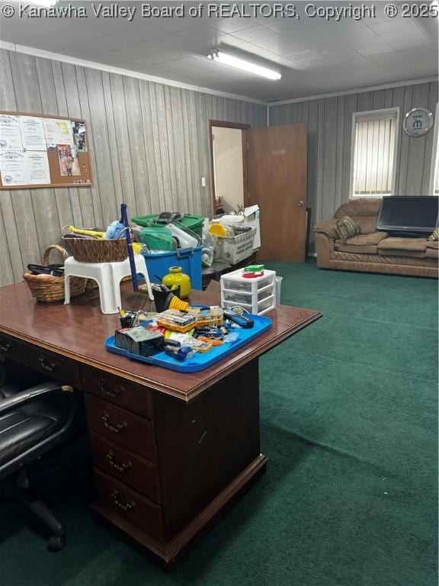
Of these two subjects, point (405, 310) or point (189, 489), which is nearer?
point (189, 489)

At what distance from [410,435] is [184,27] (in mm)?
3255

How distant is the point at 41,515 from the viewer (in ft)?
5.21

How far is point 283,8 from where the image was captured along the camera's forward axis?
2.88m

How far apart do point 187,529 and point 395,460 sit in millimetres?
1074

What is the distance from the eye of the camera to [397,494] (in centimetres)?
176

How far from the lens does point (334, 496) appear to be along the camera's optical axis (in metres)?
1.76

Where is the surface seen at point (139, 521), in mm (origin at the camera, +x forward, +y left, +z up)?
(1500, 299, -848)

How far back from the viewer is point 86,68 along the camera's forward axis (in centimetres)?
393

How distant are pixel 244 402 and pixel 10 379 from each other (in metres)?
1.24

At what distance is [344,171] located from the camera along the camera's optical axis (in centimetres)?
630

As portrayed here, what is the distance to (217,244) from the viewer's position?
4418 millimetres

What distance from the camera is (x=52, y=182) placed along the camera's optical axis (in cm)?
379

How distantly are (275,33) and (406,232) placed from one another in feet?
10.8

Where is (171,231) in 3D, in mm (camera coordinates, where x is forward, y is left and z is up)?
(3904, 468, 594)

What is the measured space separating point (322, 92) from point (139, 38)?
3.60 m

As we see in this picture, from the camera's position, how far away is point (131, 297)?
6.64ft

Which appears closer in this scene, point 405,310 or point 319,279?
point 405,310

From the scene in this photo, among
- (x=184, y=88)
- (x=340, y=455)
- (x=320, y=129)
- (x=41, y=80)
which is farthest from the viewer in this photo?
(x=320, y=129)

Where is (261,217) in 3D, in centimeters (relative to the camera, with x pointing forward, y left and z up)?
(677, -70, 127)

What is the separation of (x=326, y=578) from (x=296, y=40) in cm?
386

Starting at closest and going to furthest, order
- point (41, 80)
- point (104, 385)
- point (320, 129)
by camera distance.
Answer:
point (104, 385) → point (41, 80) → point (320, 129)
